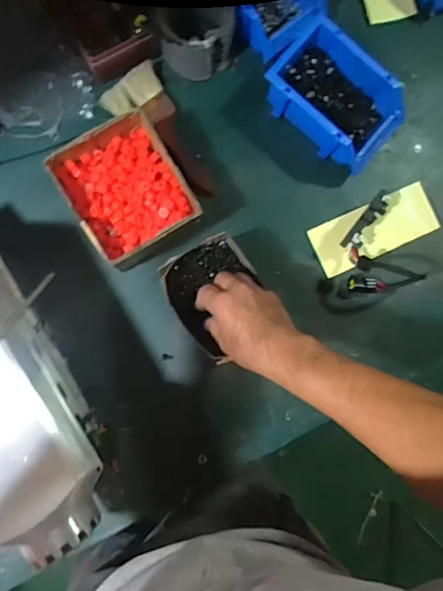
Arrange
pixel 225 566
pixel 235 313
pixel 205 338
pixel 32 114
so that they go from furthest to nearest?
pixel 32 114, pixel 205 338, pixel 235 313, pixel 225 566

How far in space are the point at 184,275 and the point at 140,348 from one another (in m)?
0.128

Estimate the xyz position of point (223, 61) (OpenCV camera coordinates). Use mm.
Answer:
(2, -334, 661)

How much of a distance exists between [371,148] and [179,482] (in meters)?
0.538

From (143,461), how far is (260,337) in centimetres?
28.3

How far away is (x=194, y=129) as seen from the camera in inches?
25.94

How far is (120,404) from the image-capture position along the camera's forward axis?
2.087ft

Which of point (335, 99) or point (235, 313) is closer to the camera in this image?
point (235, 313)

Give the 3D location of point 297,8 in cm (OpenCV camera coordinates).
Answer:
(11.2, -41.9, 67.7)

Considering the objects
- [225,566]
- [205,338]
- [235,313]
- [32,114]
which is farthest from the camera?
[32,114]

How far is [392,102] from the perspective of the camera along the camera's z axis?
25.39 inches

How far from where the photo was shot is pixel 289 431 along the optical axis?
65.7cm

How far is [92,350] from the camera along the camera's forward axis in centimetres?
66.5

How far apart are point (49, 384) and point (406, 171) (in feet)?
1.883

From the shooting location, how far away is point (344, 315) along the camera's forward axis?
672 mm

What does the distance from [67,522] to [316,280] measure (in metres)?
0.436

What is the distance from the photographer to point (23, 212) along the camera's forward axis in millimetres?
648

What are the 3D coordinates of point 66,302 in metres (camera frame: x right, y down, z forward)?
(-0.226, 0.010, 0.673)

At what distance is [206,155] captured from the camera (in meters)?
0.661

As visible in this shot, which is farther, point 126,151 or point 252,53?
point 252,53

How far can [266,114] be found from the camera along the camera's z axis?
0.680m

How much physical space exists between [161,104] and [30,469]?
0.491 meters

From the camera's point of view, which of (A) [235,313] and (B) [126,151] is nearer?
(A) [235,313]
